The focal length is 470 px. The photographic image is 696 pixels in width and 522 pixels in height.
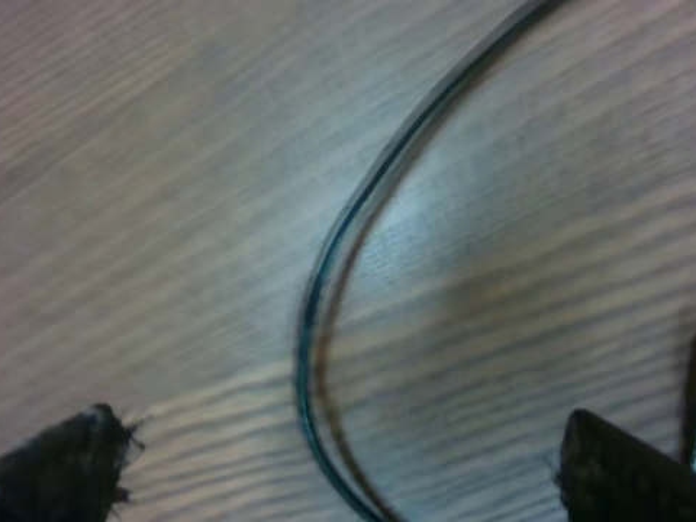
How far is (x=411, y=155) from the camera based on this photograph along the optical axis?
17.0cm

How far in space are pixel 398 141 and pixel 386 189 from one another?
0.70 inches

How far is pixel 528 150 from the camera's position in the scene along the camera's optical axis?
0.533ft

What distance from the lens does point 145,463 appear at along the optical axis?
195mm

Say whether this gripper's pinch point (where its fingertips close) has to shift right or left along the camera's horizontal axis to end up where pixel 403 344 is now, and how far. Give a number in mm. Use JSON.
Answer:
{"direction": "right", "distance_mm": 20}

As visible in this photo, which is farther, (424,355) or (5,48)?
(5,48)

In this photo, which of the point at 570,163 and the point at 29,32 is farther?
the point at 29,32

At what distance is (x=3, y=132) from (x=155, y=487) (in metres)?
0.164

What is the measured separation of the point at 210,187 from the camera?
0.604 feet

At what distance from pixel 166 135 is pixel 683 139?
0.187 meters

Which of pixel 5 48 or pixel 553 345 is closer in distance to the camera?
pixel 553 345

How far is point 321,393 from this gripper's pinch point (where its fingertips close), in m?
0.087

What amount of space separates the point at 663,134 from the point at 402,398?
127mm

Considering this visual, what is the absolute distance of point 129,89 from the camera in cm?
18.9

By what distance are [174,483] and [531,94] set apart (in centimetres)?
20.3

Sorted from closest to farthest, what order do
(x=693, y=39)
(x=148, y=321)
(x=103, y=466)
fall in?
(x=103, y=466)
(x=693, y=39)
(x=148, y=321)

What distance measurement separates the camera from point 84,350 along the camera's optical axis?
198 mm

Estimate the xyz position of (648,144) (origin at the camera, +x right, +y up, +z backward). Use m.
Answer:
(0.101, 0.039, -0.155)

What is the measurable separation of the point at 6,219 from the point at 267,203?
0.119 meters

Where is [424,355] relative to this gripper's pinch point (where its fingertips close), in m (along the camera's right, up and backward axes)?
(0.028, 0.000, -0.077)

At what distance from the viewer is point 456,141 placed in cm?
16.7

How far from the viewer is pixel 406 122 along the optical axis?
16.9cm

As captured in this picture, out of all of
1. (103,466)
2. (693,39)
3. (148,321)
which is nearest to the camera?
(103,466)

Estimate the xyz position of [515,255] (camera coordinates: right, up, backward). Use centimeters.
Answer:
(5.9, 0.2, -16.5)

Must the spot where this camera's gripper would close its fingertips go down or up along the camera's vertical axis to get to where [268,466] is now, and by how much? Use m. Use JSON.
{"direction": "down", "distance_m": 0.046}

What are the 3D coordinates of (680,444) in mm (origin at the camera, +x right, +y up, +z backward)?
(113, -62, -158)

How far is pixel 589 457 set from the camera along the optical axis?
0.083m
